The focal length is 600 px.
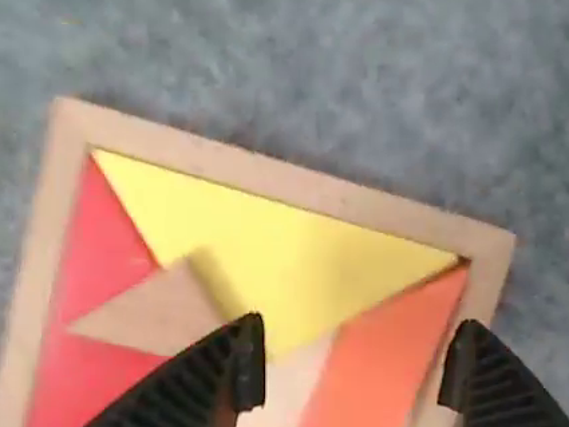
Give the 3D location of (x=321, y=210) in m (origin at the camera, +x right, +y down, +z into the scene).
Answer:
(0.010, -0.001, 0.155)

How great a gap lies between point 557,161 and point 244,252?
3.52 inches

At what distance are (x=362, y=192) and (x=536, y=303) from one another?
6.3cm

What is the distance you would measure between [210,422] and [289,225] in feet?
0.22

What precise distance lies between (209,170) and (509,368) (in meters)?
0.08

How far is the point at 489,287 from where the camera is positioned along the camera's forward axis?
0.16 metres

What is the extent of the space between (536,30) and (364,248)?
0.241 feet

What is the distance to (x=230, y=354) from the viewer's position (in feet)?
0.38

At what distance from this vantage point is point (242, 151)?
5.99 inches

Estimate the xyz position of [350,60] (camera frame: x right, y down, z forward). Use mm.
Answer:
(17, -40, 159)

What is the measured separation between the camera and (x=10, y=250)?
0.16m

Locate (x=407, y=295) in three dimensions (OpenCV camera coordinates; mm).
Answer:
(33, 22, 158)

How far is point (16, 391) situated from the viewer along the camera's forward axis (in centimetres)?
15.8

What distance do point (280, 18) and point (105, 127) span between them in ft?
0.17

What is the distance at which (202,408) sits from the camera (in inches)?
3.93

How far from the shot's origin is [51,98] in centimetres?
15.8

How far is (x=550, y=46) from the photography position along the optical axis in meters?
0.16

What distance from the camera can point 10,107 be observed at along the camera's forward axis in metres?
0.16
